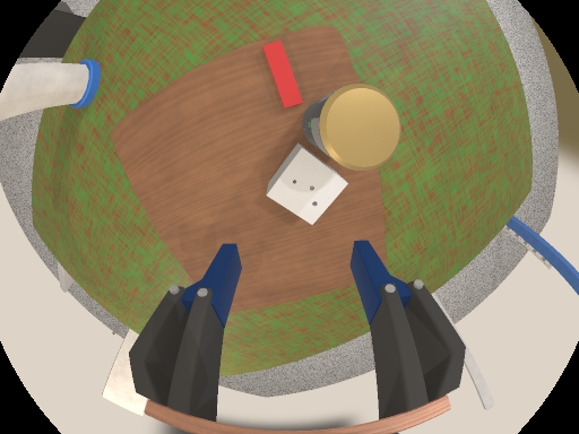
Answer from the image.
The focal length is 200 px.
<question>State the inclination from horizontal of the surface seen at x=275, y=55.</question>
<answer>0°.</answer>
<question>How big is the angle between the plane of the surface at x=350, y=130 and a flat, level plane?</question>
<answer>0°.</answer>
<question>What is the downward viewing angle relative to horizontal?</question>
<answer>62°.</answer>
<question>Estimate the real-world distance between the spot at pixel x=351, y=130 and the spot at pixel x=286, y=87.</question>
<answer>13.0 cm.</answer>
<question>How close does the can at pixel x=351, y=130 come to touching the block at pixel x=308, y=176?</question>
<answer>0.9 cm.</answer>
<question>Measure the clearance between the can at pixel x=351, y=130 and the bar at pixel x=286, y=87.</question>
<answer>0.8 cm.</answer>
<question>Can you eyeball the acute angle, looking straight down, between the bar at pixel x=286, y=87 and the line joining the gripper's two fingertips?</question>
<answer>74°.</answer>
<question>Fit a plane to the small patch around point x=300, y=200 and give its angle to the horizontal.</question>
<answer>0°.</answer>
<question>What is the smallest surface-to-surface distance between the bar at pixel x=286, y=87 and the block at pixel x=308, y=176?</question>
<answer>4.8 cm.</answer>
